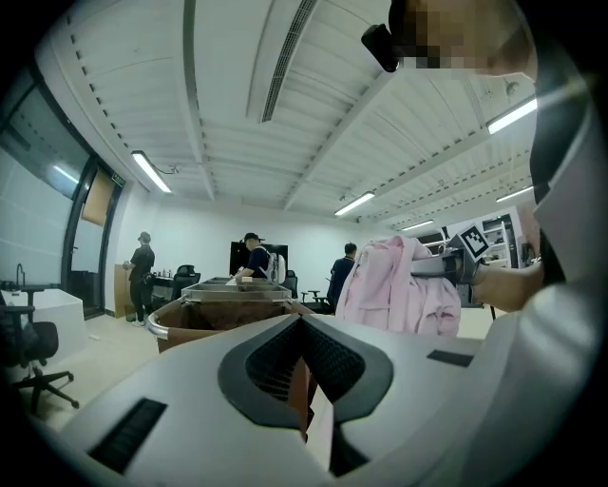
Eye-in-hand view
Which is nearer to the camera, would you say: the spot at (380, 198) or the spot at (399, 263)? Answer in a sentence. The spot at (399, 263) is in front.
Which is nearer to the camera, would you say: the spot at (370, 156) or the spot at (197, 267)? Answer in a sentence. The spot at (370, 156) is in front.
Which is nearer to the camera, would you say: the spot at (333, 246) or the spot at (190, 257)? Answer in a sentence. The spot at (190, 257) is in front.
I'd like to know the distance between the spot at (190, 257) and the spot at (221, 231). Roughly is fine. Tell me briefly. ~3 feet
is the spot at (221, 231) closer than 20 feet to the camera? Yes.
